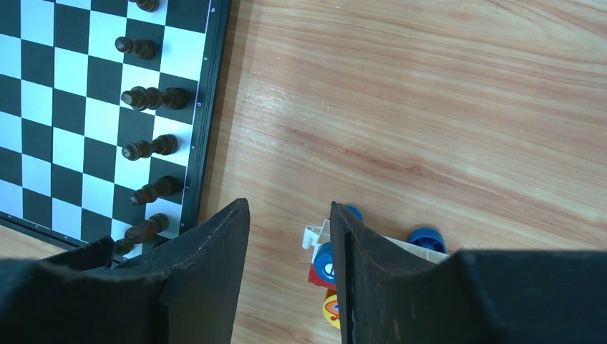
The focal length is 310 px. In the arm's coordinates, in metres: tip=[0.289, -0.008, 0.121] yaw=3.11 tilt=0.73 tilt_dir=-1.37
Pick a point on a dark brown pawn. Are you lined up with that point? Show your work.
Dark brown pawn: pixel (146, 195)
Where the gripper would land if lowered vertically: (321, 170)
Offset right in the picture ≈ -0.128 m
Offset up in the picture ≈ -0.015 m
Picture right, in the arm's axes = (cos(yaw), sin(yaw)) = (cos(3.11), sin(3.11)) = (-1.000, 0.032)
Picture up, in the arm's axes = (-sin(yaw), cos(yaw)) = (-0.032, -1.000)
Move = offset right * picture right + offset up * picture up = -0.128 * (-1.000, 0.032) + (-0.015) * (-0.032, -1.000) = (0.128, 0.011) m
New position = tip + move = (0.289, -0.008) + (0.128, 0.011) = (0.417, 0.003) m
Length of the move = sqrt(0.128^2 + 0.011^2) = 0.128 m
Lined up (within 0.02 m)? 0.128 >= 0.02, so no
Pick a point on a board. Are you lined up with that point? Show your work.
Board: pixel (70, 180)
Where the gripper would land if lowered vertically: (321, 170)
Offset right in the picture ≈ -0.240 m
Offset up in the picture ≈ -0.015 m
Picture right, in the arm's axes = (cos(yaw), sin(yaw)) = (cos(3.11), sin(3.11)) = (-1.000, 0.032)
Picture up, in the arm's axes = (-sin(yaw), cos(yaw)) = (-0.032, -1.000)
Move = offset right * picture right + offset up * picture up = -0.240 * (-1.000, 0.032) + (-0.015) * (-0.032, -1.000) = (0.240, 0.007) m
New position = tip + move = (0.289, -0.008) + (0.240, 0.007) = (0.529, -0.001) m
Length of the move = sqrt(0.240^2 + 0.007^2) = 0.240 m
Lined up (within 0.02 m)? 0.240 >= 0.02, so no
